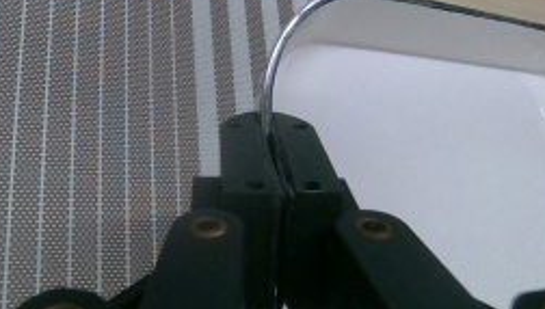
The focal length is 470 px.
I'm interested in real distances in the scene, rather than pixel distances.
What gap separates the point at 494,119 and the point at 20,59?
214mm

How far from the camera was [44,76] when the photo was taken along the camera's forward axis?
213mm

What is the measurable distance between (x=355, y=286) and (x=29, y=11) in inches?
8.59

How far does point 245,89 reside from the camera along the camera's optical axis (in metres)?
0.264

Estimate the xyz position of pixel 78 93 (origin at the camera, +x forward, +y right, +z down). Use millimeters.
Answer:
(219, -95, -29)

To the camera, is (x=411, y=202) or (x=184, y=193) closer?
(x=411, y=202)

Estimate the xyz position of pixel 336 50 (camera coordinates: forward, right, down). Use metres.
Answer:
(0.178, 0.023, -0.039)

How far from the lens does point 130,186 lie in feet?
0.726

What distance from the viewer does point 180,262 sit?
64mm

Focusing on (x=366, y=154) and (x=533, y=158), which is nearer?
(x=366, y=154)

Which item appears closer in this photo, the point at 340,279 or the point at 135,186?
the point at 340,279

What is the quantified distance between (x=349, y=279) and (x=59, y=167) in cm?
17.6

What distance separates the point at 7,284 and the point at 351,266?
17.5 centimetres

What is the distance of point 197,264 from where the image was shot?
0.210 feet

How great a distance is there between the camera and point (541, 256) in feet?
0.677

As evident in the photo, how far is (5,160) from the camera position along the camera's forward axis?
19.7cm

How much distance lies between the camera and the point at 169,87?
243 millimetres

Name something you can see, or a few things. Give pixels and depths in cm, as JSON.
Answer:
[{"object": "tray", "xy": [453, 145], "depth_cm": 19.6}]
